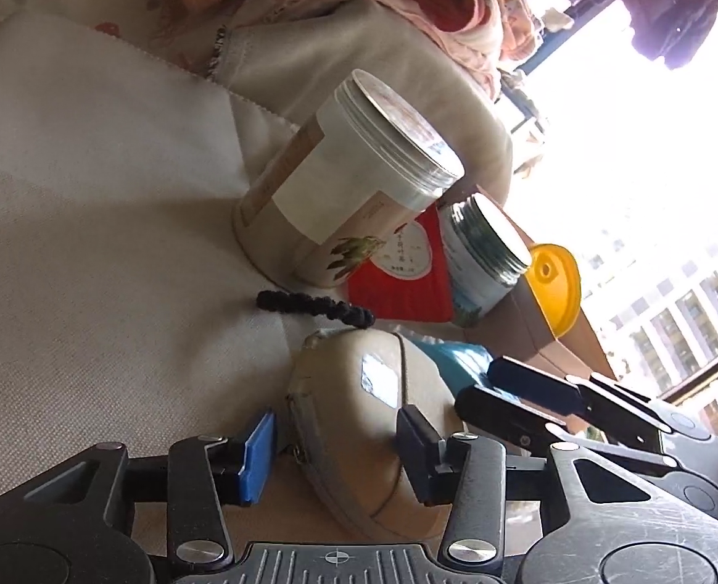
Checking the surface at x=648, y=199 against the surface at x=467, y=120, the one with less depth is the surface at x=467, y=120.
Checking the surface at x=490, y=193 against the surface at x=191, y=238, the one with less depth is the surface at x=191, y=238.
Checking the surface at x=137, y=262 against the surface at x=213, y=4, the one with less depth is the surface at x=137, y=262.
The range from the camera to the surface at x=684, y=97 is 1829 millimeters.
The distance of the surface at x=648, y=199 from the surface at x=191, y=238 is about 2451 millimeters.
